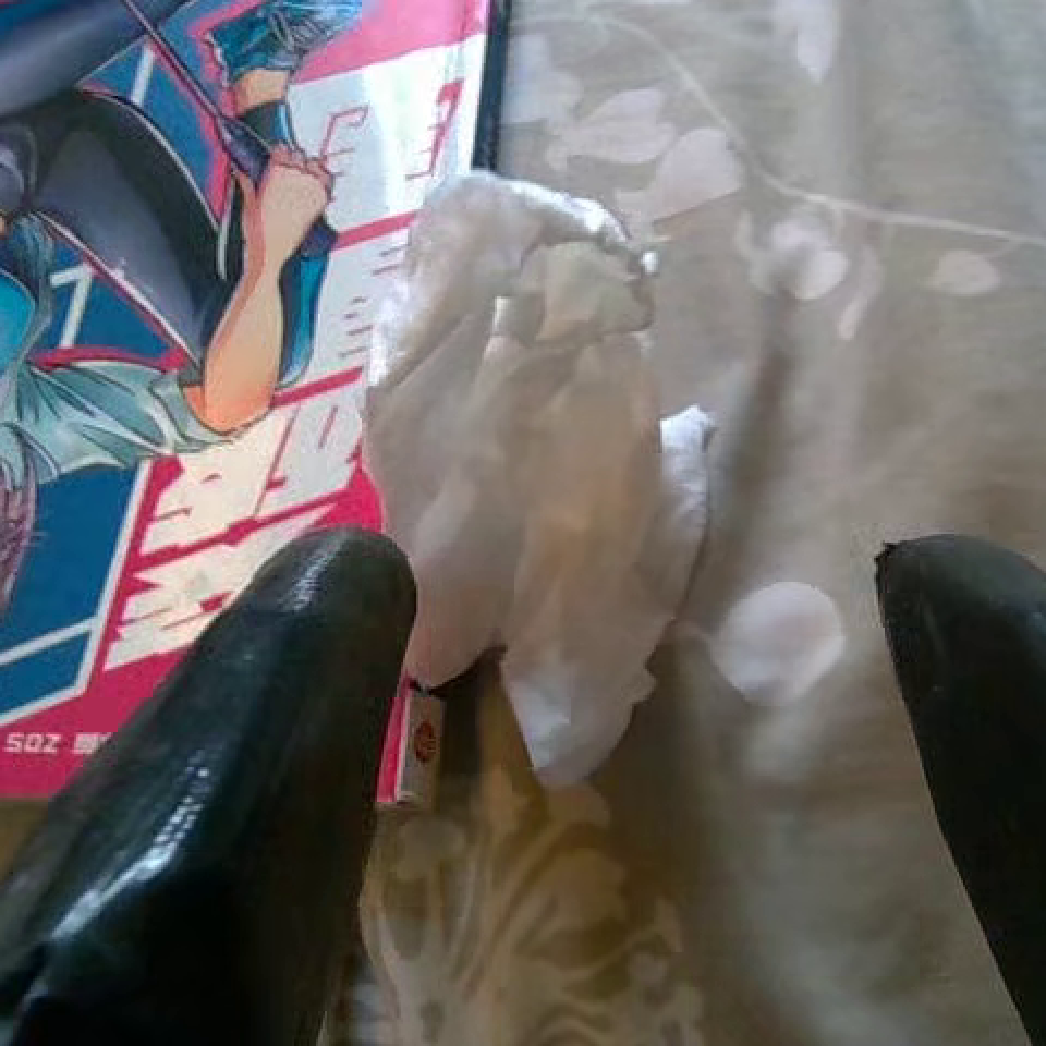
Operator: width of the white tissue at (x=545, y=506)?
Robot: Looks like 5.0 centimeters.
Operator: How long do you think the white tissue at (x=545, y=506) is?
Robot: around 7.4 centimeters
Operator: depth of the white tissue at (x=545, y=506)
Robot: 12.0 centimeters, roughly.
